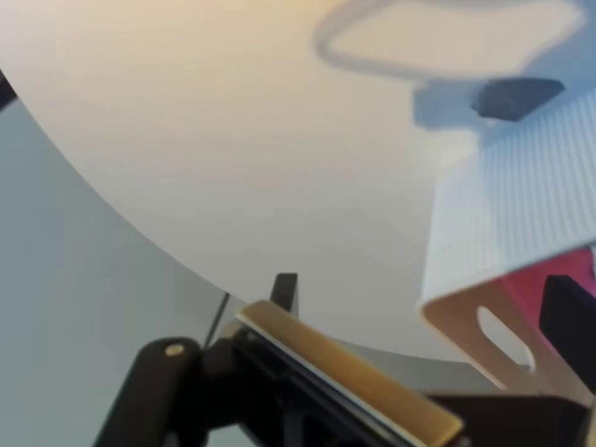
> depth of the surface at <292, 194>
about 532 mm
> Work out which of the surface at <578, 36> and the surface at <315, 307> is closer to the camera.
the surface at <578, 36>
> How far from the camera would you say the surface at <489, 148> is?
about 409 mm
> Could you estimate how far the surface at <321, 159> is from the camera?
about 482 mm
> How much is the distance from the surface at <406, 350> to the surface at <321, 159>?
about 396 mm
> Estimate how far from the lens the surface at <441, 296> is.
about 339 mm
